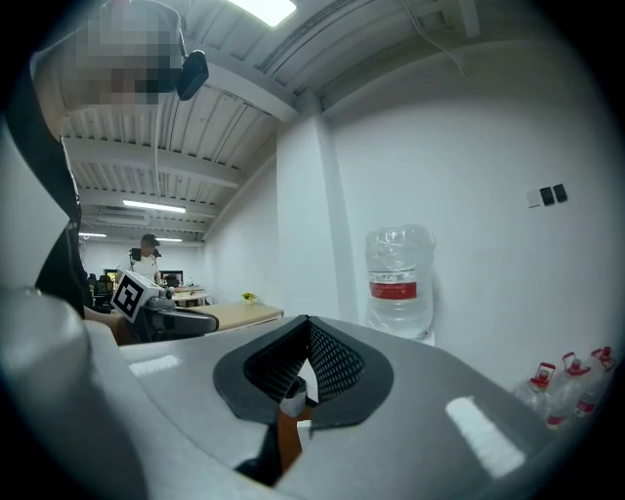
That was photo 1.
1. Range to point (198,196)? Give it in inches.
114.9
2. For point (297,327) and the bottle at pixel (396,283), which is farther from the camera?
bottle at pixel (396,283)
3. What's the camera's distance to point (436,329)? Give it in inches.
24.9
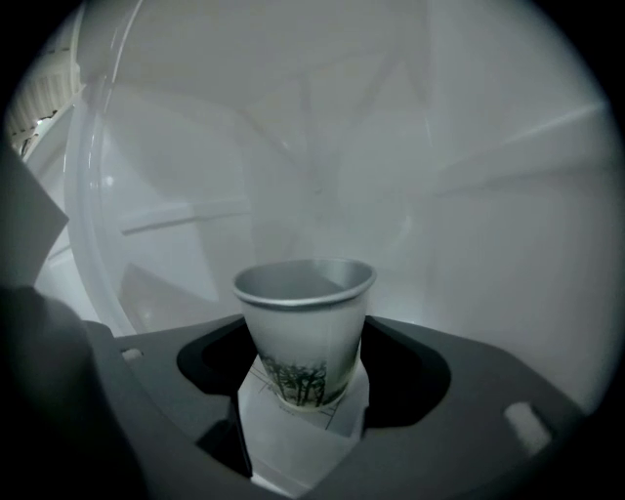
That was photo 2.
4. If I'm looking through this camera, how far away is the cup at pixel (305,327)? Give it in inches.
1.9
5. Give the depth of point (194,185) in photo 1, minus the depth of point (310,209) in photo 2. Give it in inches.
91.1
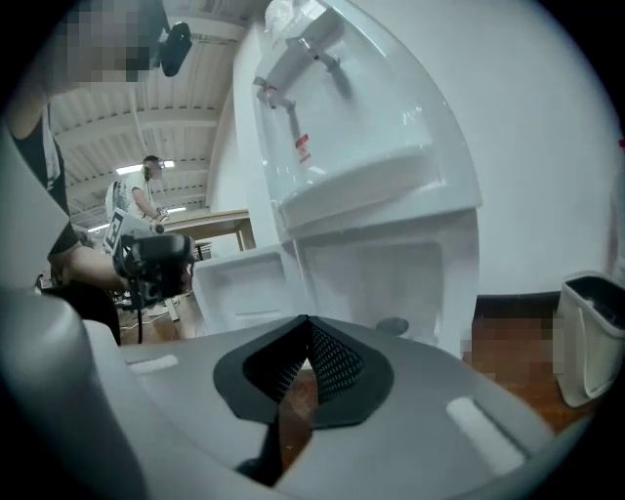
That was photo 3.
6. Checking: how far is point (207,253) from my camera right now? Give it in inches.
158.5
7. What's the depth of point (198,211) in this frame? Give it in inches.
177.5
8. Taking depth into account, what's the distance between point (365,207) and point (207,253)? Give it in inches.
200.4
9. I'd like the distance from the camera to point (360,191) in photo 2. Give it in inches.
5.2
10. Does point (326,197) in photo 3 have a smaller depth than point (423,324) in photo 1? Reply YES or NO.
YES
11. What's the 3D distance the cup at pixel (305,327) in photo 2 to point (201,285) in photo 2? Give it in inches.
6.1
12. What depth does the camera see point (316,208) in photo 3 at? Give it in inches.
6.9
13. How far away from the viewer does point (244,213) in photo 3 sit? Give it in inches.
50.3
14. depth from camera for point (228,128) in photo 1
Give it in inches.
58.3
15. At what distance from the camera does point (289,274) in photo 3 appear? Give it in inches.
12.6
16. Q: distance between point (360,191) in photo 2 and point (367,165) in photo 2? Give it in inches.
1.0
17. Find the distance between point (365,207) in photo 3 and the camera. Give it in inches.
5.6
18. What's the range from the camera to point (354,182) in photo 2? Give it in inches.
5.2
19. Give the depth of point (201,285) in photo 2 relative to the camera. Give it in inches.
5.6
